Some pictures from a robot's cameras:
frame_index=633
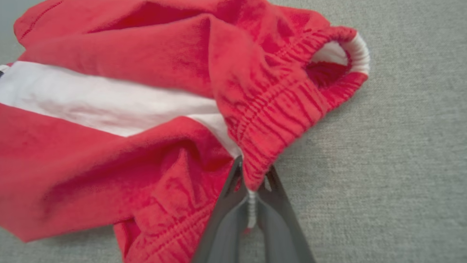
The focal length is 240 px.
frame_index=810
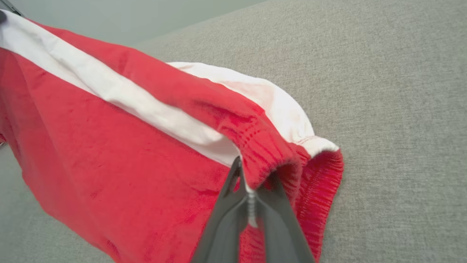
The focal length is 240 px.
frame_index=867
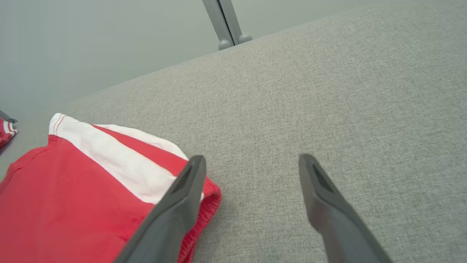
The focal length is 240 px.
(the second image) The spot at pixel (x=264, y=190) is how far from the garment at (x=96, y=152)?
0.139 m.
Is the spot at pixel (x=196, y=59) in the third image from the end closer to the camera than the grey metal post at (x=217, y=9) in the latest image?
Yes.
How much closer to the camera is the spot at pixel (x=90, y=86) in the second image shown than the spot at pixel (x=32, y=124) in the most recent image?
0.287 m.
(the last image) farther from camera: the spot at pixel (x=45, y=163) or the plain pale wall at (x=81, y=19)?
The plain pale wall at (x=81, y=19).
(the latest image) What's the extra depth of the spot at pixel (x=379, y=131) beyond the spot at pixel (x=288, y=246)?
0.032 m.
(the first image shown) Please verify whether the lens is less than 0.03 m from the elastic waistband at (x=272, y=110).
No.
